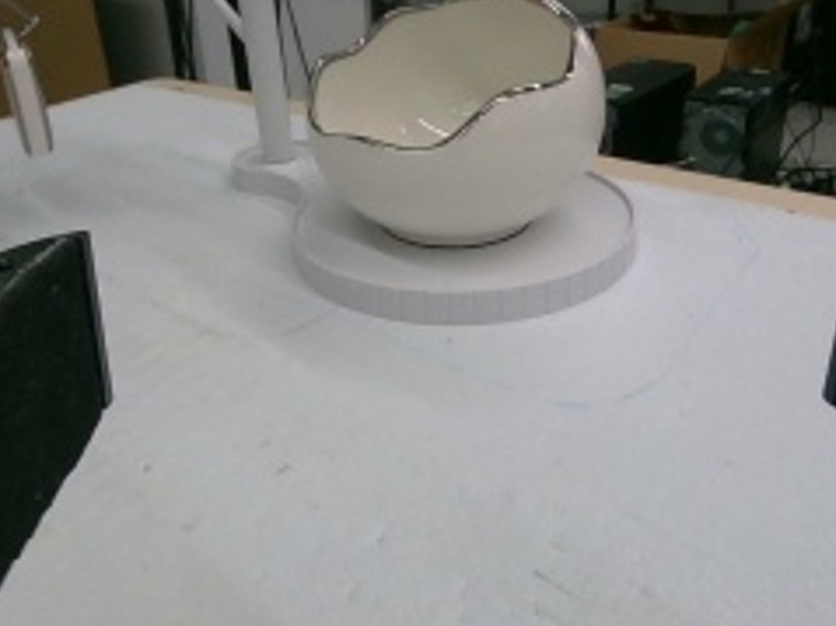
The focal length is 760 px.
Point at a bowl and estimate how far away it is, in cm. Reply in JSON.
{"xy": [418, 169], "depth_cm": 29.7}
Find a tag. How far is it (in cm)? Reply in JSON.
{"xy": [15, 61], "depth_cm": 38.8}
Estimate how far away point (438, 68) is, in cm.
39.0
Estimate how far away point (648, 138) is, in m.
1.728
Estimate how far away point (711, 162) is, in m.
1.685
